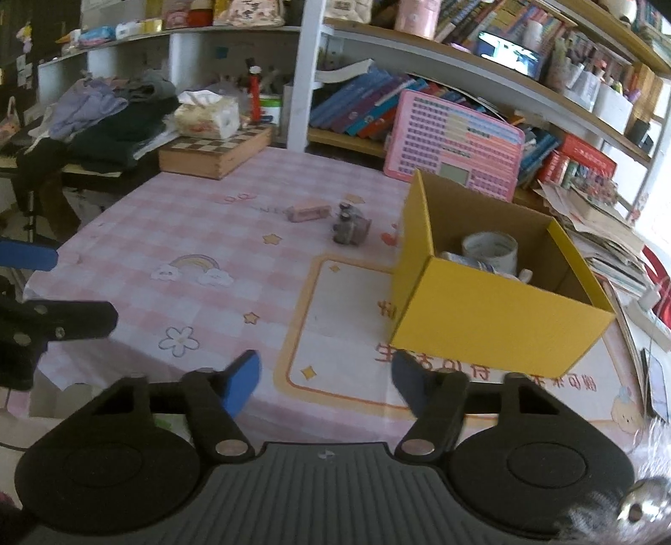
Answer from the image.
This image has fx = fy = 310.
[INFO] more distant of the point at x=187, y=395 / the point at x=435, y=247: the point at x=435, y=247
[INFO] distance camera to the point at x=61, y=188: 19.9 in
[INFO] distance camera to the point at x=131, y=133: 20.1 in
[INFO] estimated depth of the point at x=239, y=350: 11.0 in
[INFO] which farther the point at x=277, y=150 vs the point at x=410, y=32: the point at x=277, y=150
[INFO] spatial distance the point at x=187, y=395 to the point at x=131, y=133: 26.1 in
